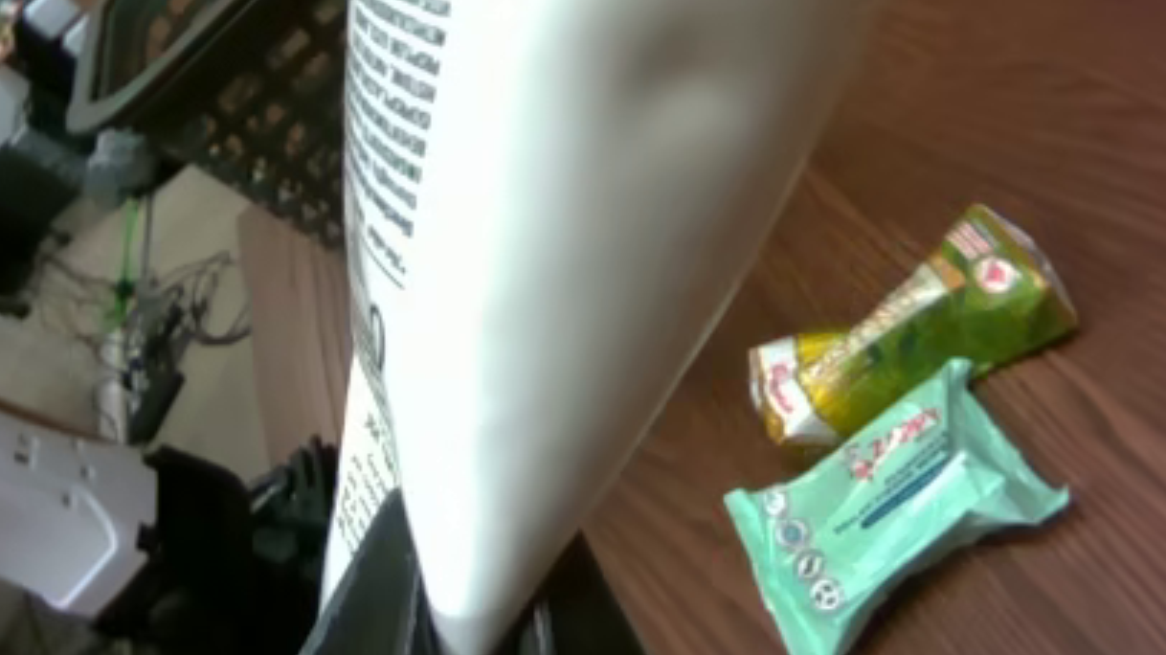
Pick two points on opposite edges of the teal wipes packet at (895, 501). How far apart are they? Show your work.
Actual size ≈ 12.0 cm
Edges: (764, 600), (996, 425)
Size in the image = √((996 − 764)² + (600 − 425)²) = 291 px
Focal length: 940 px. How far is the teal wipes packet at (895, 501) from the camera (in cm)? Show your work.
Distance = focal length × actual size / size in the image = 940 × 12.0 / 291 = 38.8 cm
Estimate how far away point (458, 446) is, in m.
0.079
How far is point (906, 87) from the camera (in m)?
0.546
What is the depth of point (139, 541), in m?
0.430
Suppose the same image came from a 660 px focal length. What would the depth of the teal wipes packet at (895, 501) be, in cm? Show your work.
Distance = focal length × actual size / size in the image = 660 × 12.0 / 291 = 27.2 cm
